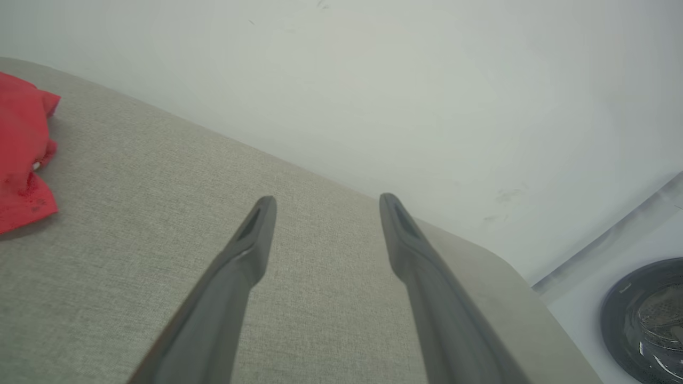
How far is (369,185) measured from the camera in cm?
72.5

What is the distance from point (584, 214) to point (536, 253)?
0.21 m

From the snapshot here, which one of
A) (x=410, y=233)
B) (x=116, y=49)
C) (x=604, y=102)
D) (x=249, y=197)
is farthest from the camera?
(x=604, y=102)

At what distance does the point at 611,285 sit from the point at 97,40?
1.66 meters

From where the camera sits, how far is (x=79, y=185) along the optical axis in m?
0.22

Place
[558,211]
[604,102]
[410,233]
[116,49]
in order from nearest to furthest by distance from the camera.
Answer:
[410,233] → [116,49] → [604,102] → [558,211]

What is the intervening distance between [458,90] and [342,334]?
59.1 cm

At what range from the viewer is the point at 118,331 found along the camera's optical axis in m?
0.16

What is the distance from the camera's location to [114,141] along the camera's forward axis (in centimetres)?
28.5

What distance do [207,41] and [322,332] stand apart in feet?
1.81

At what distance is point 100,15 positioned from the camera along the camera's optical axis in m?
0.46

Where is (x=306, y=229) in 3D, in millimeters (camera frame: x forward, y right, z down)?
(327, -42, 57)

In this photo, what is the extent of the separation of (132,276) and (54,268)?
47 mm

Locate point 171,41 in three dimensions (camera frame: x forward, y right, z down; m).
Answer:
(0.496, -0.328, -0.277)

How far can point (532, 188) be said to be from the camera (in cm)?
80.6

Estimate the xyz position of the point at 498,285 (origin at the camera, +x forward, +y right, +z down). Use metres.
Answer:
(0.502, 0.310, 0.200)

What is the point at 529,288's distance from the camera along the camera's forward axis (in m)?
0.60

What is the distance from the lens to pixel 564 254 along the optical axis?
1007 millimetres

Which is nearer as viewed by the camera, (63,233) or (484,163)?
(63,233)

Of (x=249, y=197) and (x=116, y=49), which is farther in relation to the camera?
(x=116, y=49)

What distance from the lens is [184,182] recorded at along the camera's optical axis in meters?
0.29

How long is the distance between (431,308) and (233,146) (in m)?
0.41

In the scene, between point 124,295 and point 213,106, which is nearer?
point 124,295
